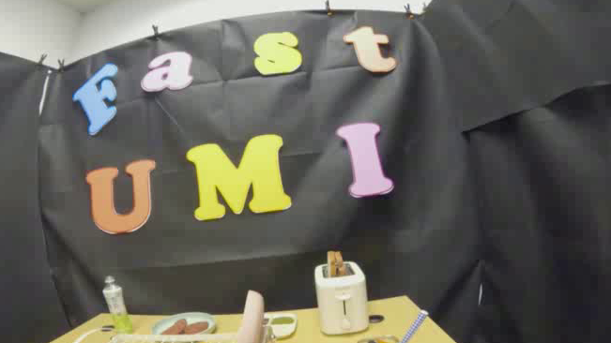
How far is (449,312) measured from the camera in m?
0.97

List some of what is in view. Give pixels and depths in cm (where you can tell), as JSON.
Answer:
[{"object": "white toaster", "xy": [341, 302], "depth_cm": 65.1}, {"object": "plate", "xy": [248, 337], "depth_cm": 38.3}, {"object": "small bottle", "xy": [115, 304], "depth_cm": 66.1}, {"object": "blue-and-white striped handle", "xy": [413, 327]}, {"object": "small white dish", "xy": [282, 323], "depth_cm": 73.1}]

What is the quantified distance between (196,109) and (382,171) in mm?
743

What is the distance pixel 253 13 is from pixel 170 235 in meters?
1.18

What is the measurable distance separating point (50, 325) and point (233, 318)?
82.7 centimetres

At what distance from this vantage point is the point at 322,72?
1.16 m

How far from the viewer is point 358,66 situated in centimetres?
117.6

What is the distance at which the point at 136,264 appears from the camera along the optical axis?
3.115 ft

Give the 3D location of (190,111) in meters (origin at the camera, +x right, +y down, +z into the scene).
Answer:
(-0.434, -0.285, 1.092)

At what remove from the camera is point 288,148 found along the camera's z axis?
1.09m

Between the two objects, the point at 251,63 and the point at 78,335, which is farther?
the point at 251,63

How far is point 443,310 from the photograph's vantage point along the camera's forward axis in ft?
3.19

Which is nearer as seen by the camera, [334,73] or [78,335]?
[78,335]

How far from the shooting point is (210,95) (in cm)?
111.2

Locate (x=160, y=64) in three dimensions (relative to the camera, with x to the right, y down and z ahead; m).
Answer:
(-0.604, -0.569, 1.125)

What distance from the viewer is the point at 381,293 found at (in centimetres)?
98.7

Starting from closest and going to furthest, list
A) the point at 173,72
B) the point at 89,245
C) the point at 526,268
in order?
the point at 526,268 → the point at 89,245 → the point at 173,72

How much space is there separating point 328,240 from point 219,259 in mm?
390
